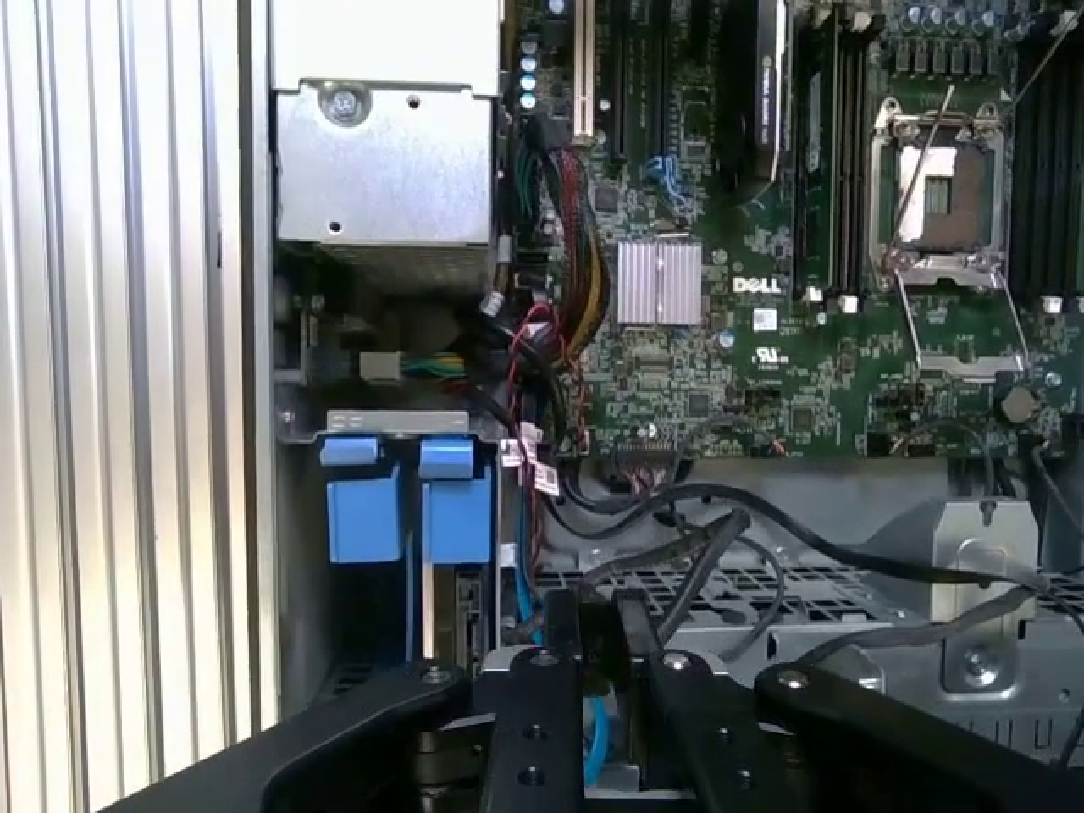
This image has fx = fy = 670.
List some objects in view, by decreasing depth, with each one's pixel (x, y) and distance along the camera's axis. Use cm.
- black cable: [1005, 483], 37.8 cm
- black cable: [693, 539], 36.8 cm
- green motherboard: [803, 334], 36.0 cm
- silver metal bracket: [929, 270], 35.6 cm
- black cable: [569, 473], 35.6 cm
- silver heatsink: [658, 280], 34.4 cm
- silver metal bracket: [952, 534], 28.8 cm
- black cable: [475, 393], 28.7 cm
- black cable: [769, 615], 28.5 cm
- black cable: [532, 358], 27.1 cm
- blue cable: [524, 600], 26.9 cm
- black cable: [1005, 603], 26.1 cm

